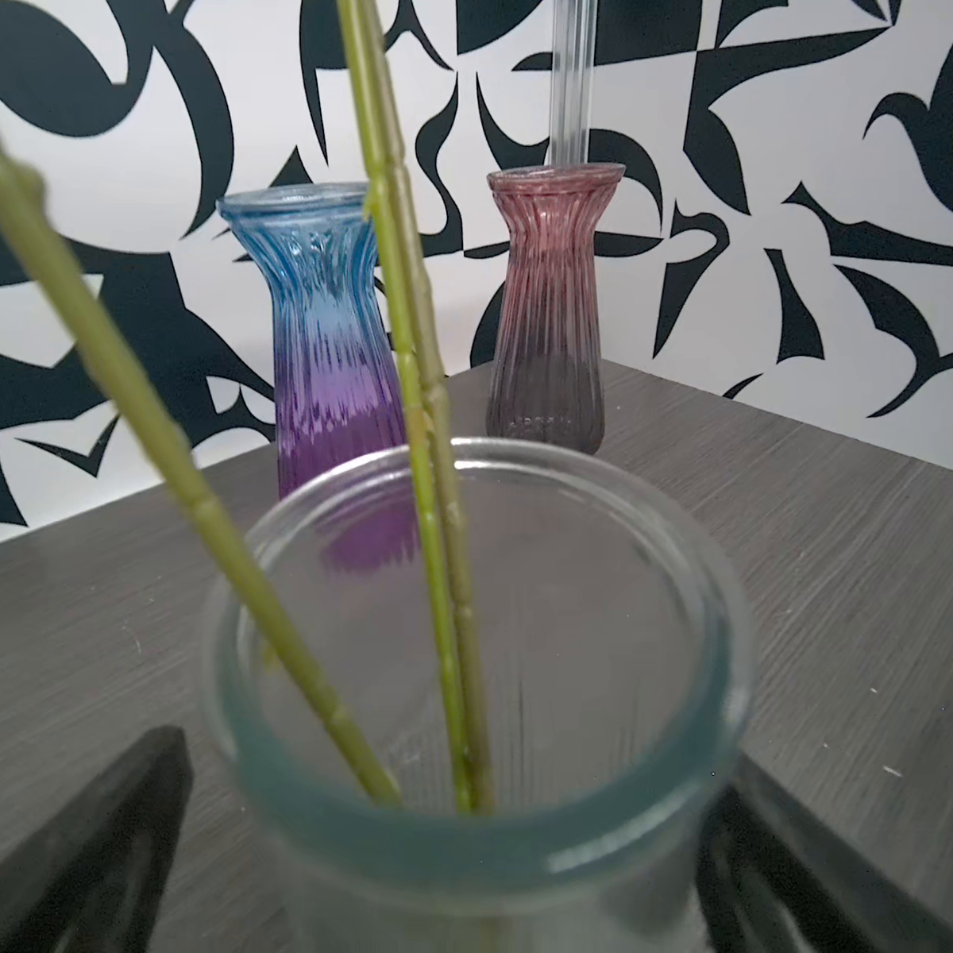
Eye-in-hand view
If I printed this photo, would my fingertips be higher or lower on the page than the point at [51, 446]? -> lower
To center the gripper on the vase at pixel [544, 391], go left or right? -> right
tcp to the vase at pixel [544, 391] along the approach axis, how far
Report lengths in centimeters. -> 34.5 cm
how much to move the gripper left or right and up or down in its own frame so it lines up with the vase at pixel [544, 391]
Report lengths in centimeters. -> right 10.3 cm; down 6.2 cm
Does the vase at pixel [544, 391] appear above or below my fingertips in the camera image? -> above
